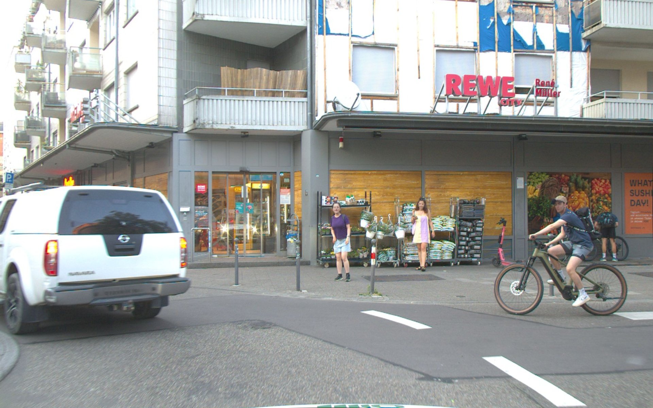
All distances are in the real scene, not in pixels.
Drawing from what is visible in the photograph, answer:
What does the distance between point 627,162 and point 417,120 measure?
7.39 metres

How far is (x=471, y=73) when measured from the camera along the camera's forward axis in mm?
15770

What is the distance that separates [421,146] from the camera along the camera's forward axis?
15.3 metres

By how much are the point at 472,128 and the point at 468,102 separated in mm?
2058

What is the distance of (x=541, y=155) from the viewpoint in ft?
52.1

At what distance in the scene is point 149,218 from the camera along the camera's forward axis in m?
7.59

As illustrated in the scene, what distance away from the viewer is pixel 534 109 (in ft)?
51.8

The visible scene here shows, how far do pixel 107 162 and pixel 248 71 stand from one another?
1004 cm

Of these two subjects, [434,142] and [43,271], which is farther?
[434,142]

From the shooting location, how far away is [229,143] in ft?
50.5

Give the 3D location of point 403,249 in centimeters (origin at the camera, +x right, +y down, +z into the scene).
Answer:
(189, 121, 1437)

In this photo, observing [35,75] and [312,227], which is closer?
[312,227]

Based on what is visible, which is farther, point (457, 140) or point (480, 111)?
point (457, 140)

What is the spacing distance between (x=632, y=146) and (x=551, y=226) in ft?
34.1

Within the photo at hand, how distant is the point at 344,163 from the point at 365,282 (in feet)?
14.8

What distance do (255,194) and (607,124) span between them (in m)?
10.9

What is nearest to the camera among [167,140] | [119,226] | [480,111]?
[119,226]

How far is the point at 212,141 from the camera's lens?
602 inches

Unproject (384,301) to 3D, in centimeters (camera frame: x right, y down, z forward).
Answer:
(87, 161, 917)

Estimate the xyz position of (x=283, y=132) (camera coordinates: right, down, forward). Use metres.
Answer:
(-1.34, -1.82, 15.26)

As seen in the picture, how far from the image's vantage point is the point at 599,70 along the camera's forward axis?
58.7 ft

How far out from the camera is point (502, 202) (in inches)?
618

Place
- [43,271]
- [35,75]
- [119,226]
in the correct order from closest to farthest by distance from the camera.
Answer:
[43,271] < [119,226] < [35,75]
